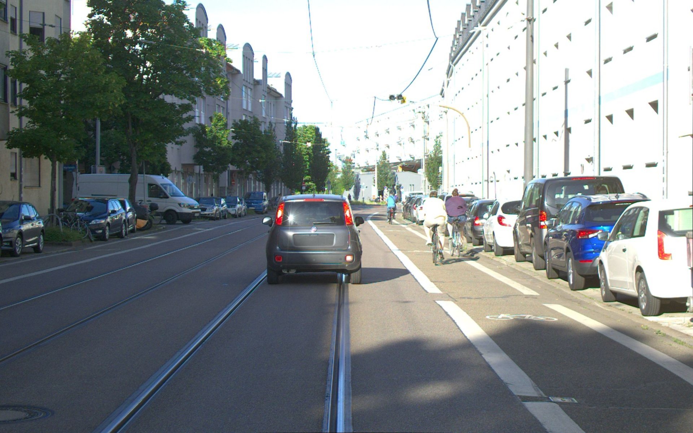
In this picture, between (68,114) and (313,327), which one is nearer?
(313,327)

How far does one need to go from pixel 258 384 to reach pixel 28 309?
23.5ft

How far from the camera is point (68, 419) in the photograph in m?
8.30

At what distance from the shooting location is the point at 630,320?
15.3 meters

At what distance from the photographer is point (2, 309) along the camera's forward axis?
16243mm

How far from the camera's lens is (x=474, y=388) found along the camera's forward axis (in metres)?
9.63

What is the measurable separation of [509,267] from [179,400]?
1785 cm

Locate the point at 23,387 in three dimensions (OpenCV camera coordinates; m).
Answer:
(-2.49, 1.35, 9.59)

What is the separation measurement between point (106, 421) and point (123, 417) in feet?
0.46

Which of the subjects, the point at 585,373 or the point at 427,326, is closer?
the point at 585,373

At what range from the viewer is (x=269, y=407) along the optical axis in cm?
875

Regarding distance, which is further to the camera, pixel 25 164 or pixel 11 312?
pixel 25 164

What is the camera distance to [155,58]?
55.0 m

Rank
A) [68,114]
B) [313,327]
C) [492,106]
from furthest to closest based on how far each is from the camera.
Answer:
[492,106]
[68,114]
[313,327]

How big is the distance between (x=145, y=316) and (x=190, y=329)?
4.69 feet

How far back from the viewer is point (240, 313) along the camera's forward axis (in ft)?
52.6

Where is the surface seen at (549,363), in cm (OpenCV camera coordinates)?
(187, 137, 1124)

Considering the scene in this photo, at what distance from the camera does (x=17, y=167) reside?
4497cm

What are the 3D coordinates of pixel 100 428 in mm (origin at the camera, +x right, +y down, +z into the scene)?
(-1575, 1392, 8004)

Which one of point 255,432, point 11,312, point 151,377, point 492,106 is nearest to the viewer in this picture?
point 255,432

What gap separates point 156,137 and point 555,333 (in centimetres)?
4341

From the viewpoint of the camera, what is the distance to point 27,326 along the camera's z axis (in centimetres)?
1408

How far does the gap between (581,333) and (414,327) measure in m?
1.86
